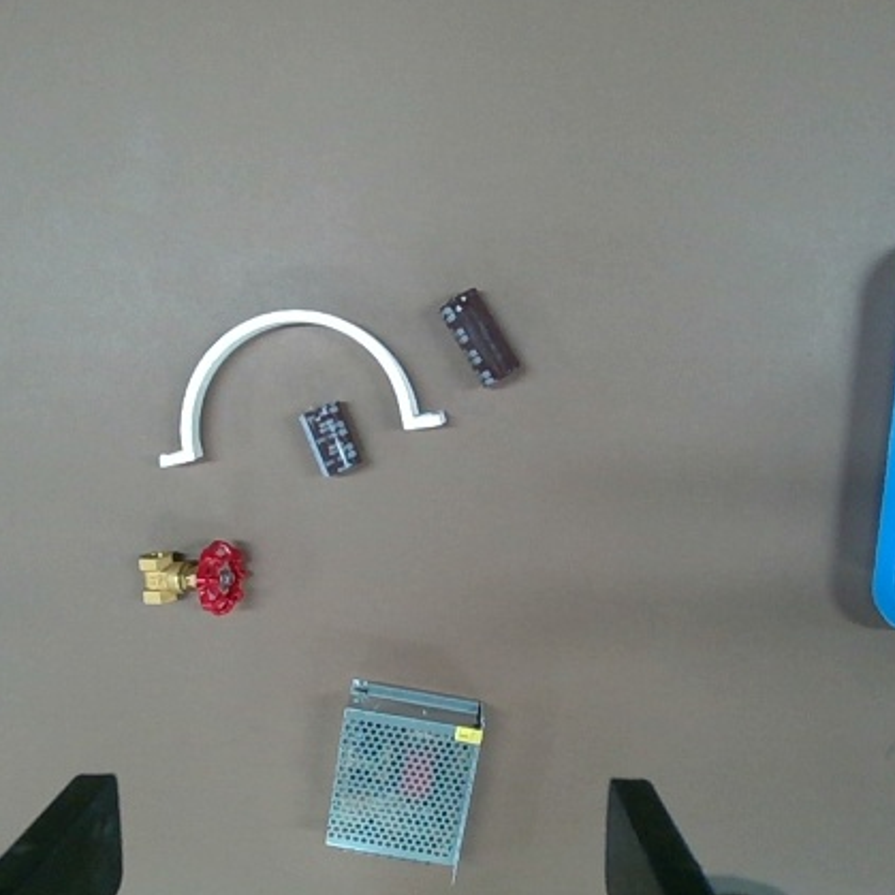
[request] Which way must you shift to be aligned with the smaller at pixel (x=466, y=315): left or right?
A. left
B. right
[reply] B. right
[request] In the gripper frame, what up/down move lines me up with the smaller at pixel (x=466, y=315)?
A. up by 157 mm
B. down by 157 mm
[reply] A. up by 157 mm
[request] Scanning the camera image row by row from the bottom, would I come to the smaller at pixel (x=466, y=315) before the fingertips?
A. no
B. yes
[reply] A. no
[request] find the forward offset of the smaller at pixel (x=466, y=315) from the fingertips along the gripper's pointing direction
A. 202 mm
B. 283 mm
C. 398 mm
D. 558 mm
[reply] C. 398 mm
